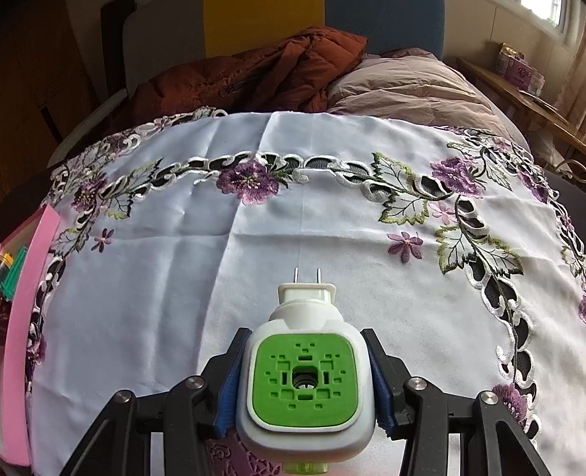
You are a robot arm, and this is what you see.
The distance from the camera to the spot at pixel (423,361) comes out to 12.4 centimetres.
Comparing the spot at pixel (481,307) with the spot at pixel (305,463), the nearer to the camera is the spot at pixel (305,463).
The spot at pixel (247,434) lies at roughly 6.3 centimetres from the camera.
